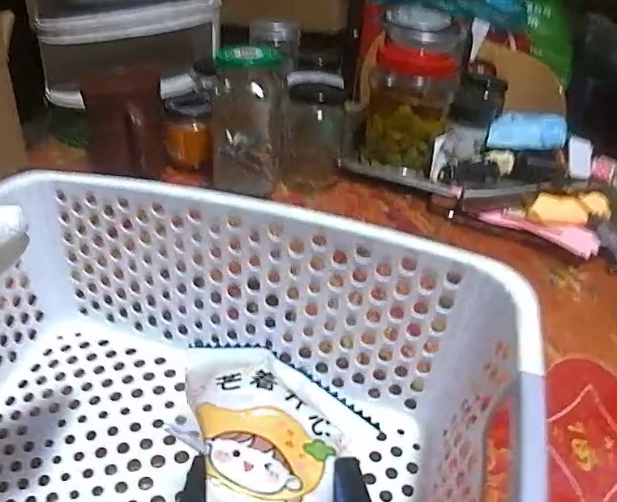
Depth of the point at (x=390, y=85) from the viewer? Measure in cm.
Approx. 50.0 centimeters

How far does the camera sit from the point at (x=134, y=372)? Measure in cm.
Approx. 29.5 centimeters

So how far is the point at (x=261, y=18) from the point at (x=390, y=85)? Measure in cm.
Approx. 50.2 centimeters

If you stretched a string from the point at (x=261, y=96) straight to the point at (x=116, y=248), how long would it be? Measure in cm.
Approx. 21.8 centimeters

